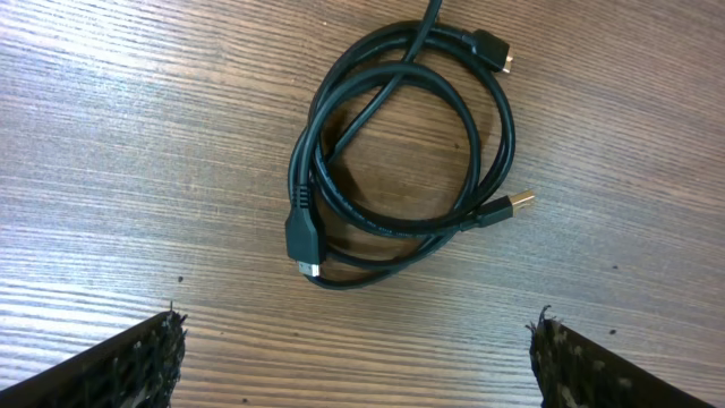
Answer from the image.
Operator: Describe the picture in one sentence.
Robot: Coiled black cables with several plugs lie on a brown wood-grain surface, with two dark gripper fingers at the lower edges of the view.
Operator: how far to the chunky black plug at pixel <304, 237> from the fingertips
Roughly is fine. Tell me briefly.
Robot: About 10 centimeters.
Operator: Relative to where the hand is now, is the point at pixel <517, 204> left or right? Tell me briefly.
Robot: For the point at pixel <517, 204>, it's right.
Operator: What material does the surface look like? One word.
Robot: Wood
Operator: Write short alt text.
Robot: Black cables coiled on a wood-grain surface, seen between two gripper fingers.
